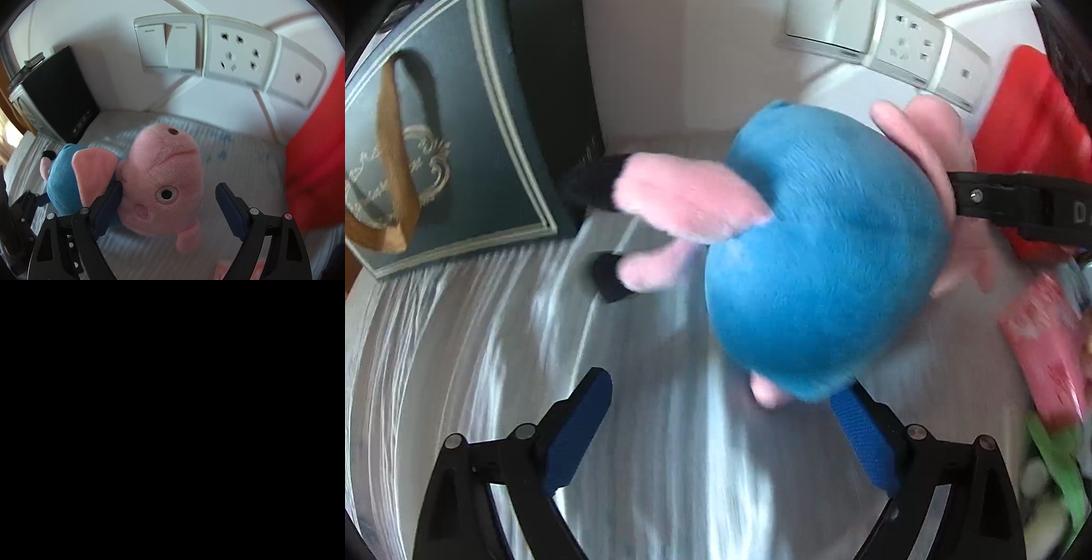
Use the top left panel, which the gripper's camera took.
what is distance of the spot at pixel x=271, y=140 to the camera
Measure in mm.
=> Around 209 millimeters
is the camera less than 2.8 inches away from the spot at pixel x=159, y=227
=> No
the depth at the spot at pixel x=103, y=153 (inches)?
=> Around 4.5 inches
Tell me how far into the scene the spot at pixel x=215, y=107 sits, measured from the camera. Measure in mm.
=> Around 206 millimeters
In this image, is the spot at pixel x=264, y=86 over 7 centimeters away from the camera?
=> Yes
